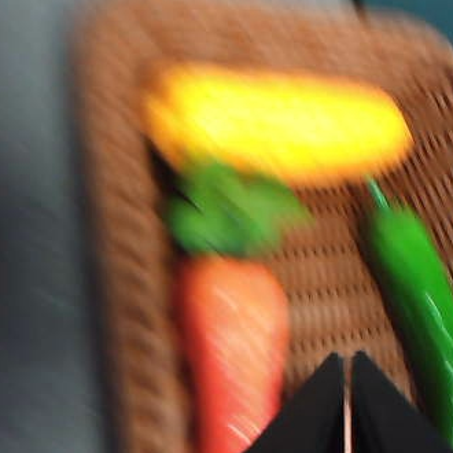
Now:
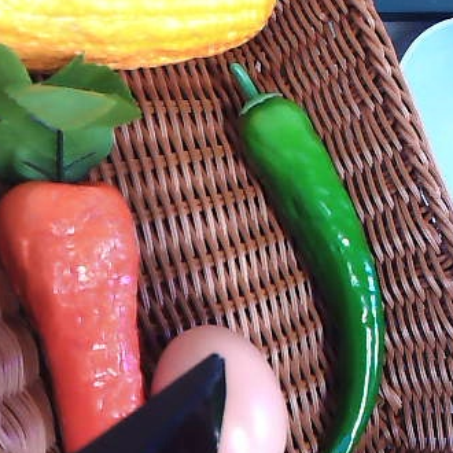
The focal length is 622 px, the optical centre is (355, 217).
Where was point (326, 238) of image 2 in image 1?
[432, 335]
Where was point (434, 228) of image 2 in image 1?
out of view
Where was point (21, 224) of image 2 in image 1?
[198, 294]
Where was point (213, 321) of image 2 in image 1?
hidden
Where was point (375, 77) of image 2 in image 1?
out of view
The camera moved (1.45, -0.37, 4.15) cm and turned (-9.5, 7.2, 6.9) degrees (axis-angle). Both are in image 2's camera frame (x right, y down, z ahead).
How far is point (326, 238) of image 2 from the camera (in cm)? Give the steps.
Same point in image 1: (432, 335)
Lens distortion: small
With the camera's turn undone = (432, 335) rotated by (9.5, -7.2, -6.9) degrees = (360, 225)
Parallax in x = 360 - 326 = 34 px
Pixels from centre = 360 - 355 = 5 px
Depth = (focal length * move right - pixels from centre * move ahead) / parallax = (622 * 1.45 - 5 * 4.15) / 34 = (901.9 - 20.75) / 34 = 881.15 / 34 = 25.9 cm
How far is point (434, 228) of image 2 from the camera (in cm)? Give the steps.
Same point in image 1: out of view, so can't triangulate
Depth: about 27.6 cm
